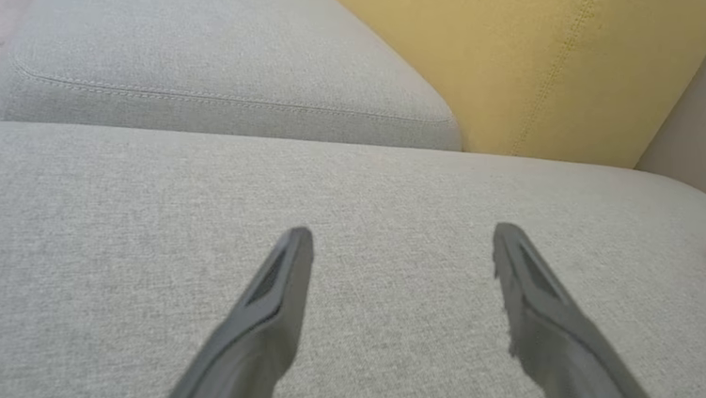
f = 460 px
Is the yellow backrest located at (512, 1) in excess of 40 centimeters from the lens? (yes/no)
yes
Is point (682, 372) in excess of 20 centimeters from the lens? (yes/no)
yes
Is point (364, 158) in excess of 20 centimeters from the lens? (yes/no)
yes
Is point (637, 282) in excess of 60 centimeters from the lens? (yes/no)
no
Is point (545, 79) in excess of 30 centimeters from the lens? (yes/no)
yes
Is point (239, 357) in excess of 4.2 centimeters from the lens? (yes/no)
yes
